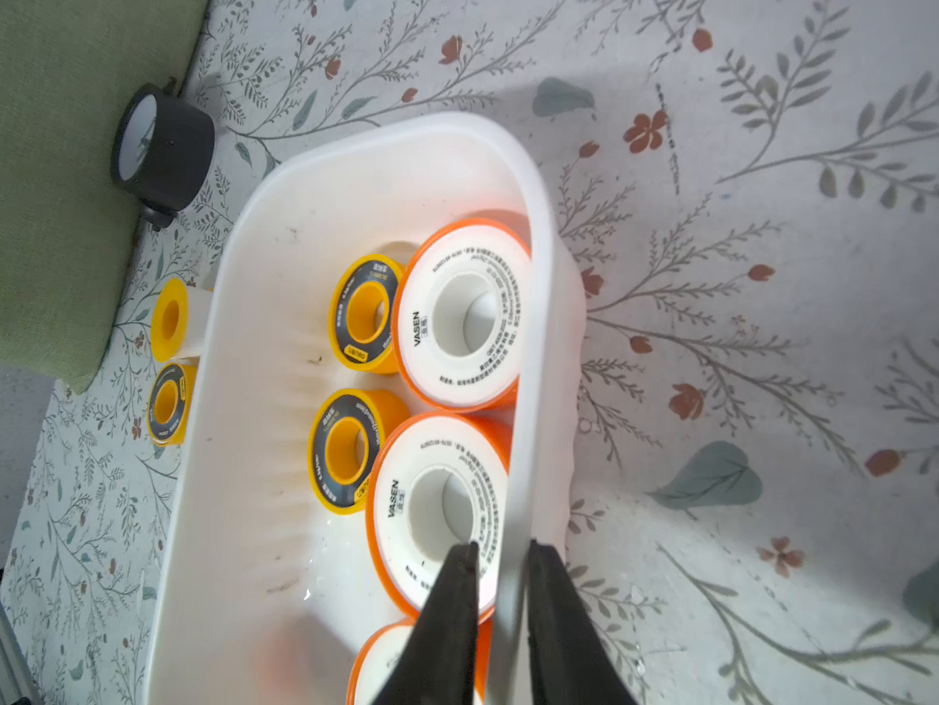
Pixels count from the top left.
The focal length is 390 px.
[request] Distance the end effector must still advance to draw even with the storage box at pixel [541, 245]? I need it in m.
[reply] Something like 0.040 m.
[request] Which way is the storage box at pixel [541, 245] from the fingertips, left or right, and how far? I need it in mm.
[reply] Approximately 10 mm to the right.
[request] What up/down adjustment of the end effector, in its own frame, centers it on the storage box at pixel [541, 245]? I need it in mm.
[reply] Move the gripper 64 mm up.
